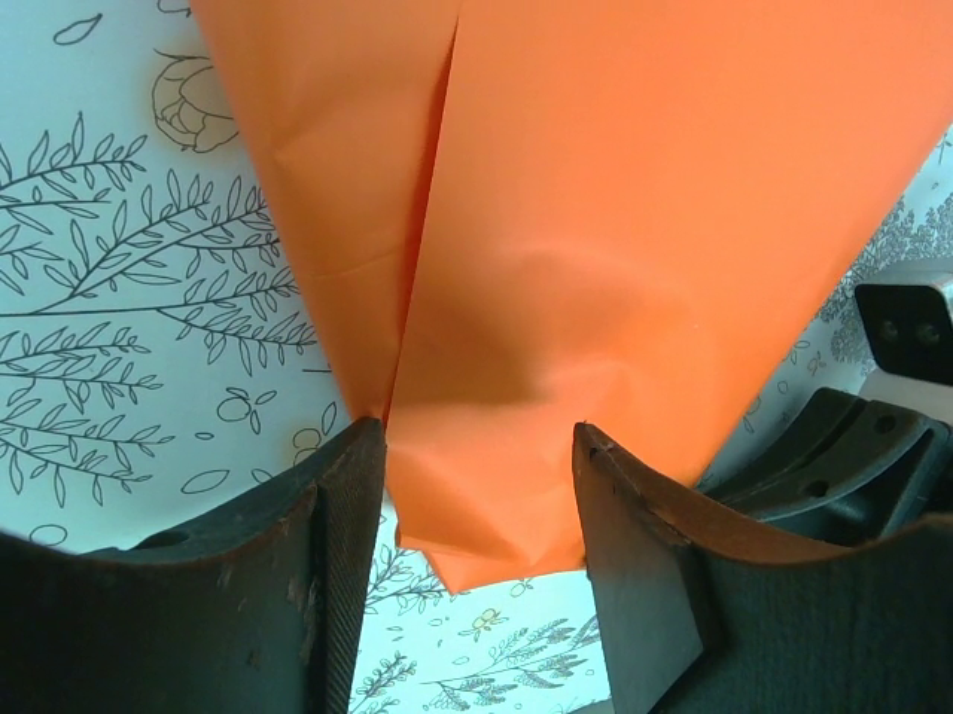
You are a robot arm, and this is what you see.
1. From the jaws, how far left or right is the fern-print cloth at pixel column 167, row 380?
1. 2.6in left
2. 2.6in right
1. 2.6in left
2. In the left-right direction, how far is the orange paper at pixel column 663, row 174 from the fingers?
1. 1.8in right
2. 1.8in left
1. 1.8in right
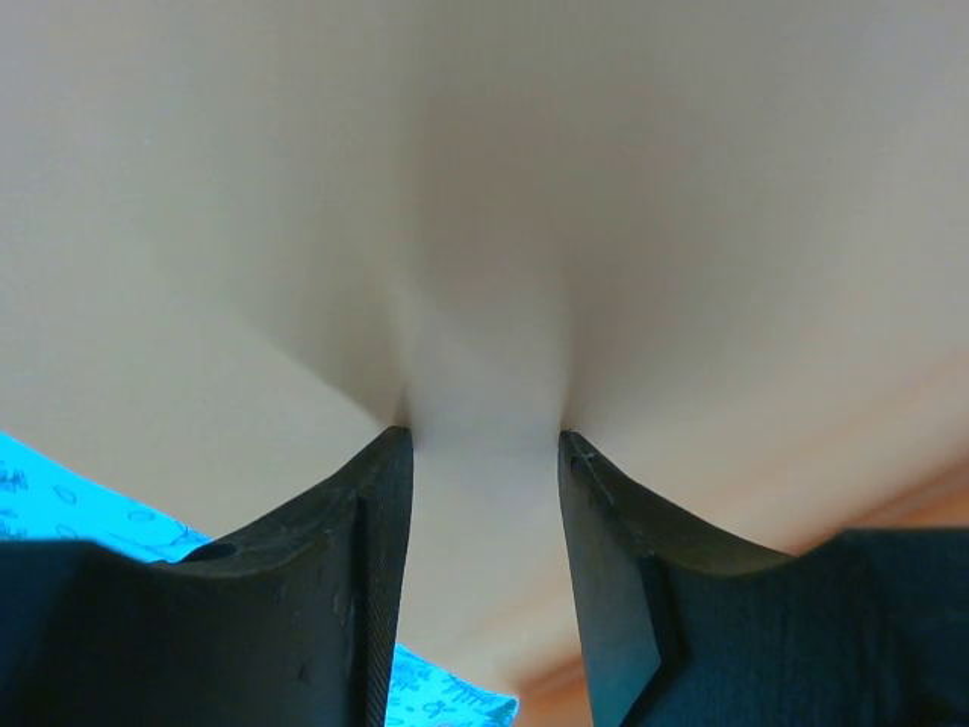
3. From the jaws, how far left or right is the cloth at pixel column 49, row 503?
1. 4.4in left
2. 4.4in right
1. 4.4in left
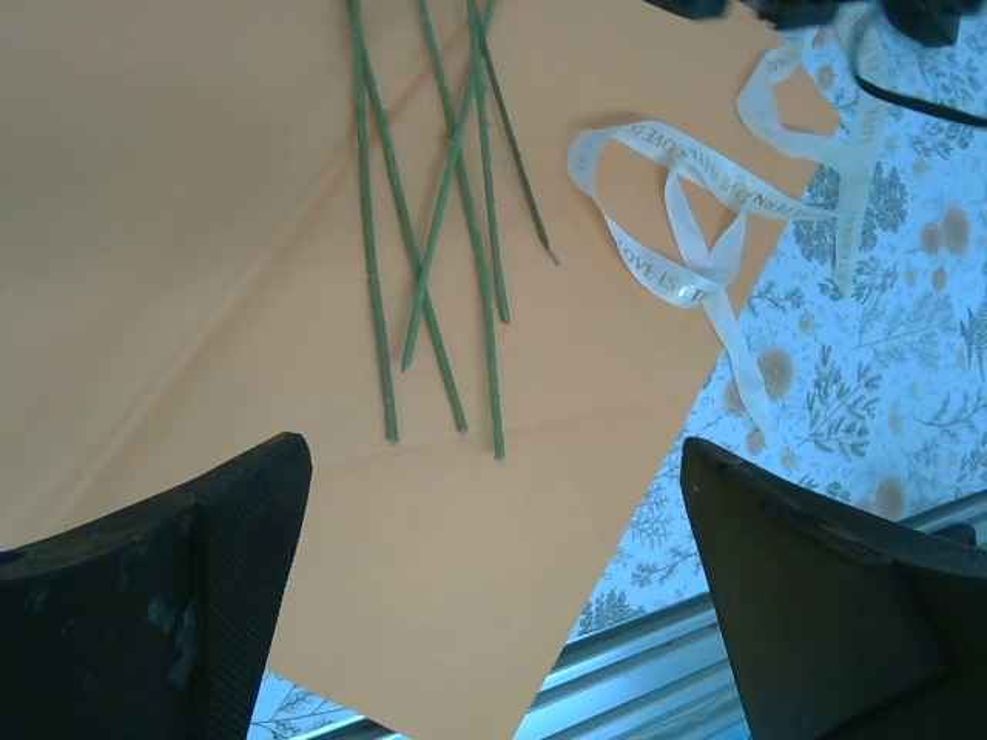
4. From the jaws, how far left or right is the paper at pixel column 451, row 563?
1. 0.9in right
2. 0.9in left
2. 0.9in left
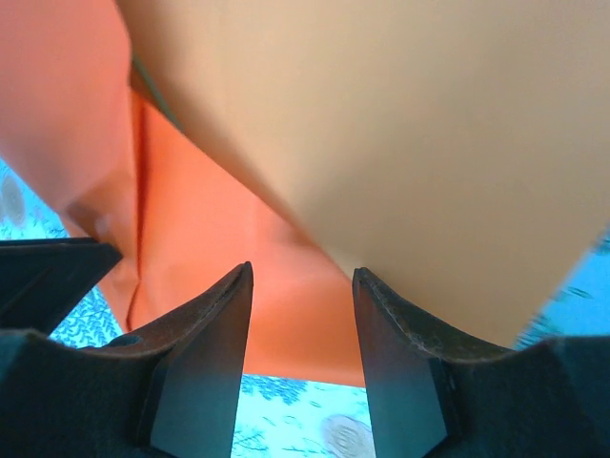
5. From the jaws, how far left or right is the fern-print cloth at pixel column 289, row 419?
0.3in left.
